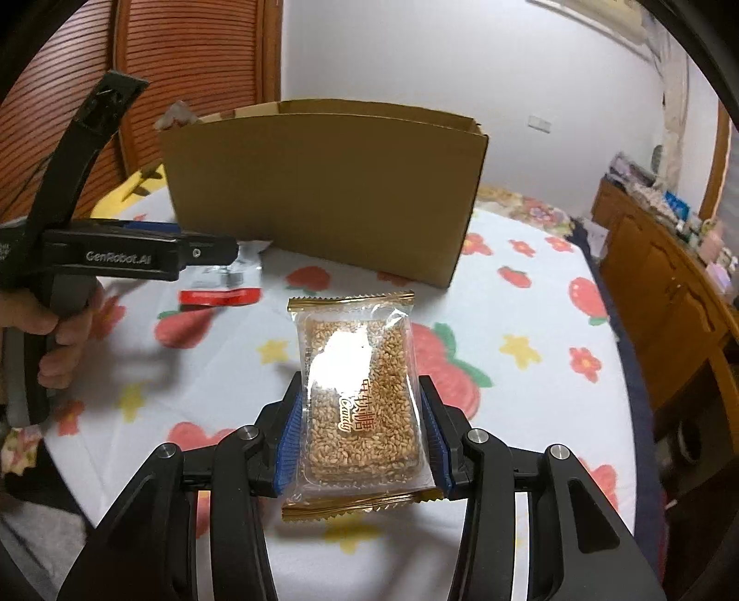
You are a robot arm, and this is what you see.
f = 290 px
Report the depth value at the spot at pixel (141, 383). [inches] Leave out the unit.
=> 5.4
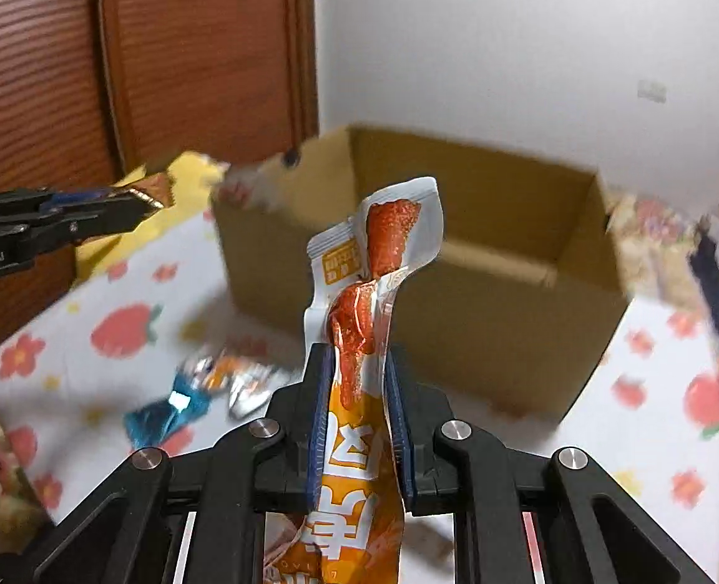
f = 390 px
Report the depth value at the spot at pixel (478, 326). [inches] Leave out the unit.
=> 9.1
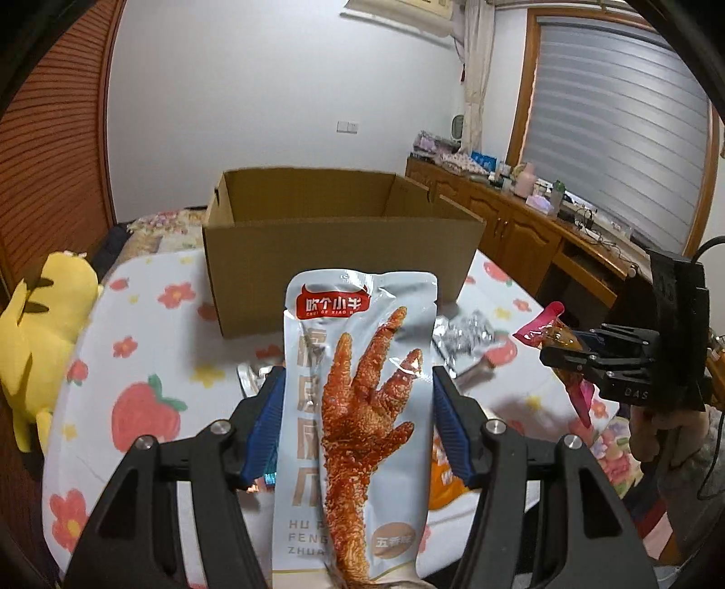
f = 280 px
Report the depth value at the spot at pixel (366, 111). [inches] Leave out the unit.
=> 71.3
